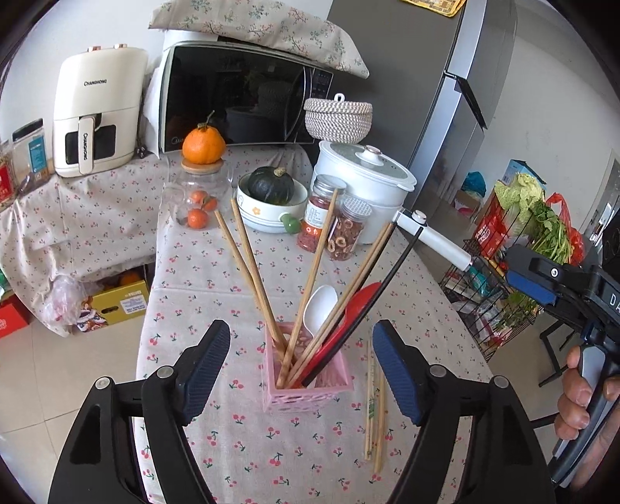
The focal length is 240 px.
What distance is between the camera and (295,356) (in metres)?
0.228

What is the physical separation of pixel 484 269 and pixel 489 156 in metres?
2.532

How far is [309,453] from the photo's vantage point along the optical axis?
21.1cm

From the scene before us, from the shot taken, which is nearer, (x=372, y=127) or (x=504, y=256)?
(x=504, y=256)

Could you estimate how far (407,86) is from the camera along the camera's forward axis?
543mm

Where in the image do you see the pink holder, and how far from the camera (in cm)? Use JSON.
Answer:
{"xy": [308, 382], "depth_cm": 22.7}

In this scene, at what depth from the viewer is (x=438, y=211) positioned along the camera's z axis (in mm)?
1140

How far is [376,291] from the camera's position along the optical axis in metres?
0.211

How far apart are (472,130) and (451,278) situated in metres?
0.695

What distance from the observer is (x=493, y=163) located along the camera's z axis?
6.275ft

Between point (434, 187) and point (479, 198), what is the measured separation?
6.726 feet

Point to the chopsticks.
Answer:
[256,271]

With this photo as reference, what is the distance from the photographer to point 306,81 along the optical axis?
0.492 metres

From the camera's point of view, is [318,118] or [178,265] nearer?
[178,265]

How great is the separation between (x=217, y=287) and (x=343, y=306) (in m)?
0.222

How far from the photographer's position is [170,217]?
0.453 metres

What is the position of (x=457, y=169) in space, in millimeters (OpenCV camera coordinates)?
(749, -445, 910)

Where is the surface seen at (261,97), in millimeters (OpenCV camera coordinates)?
(-102, -402, 477)
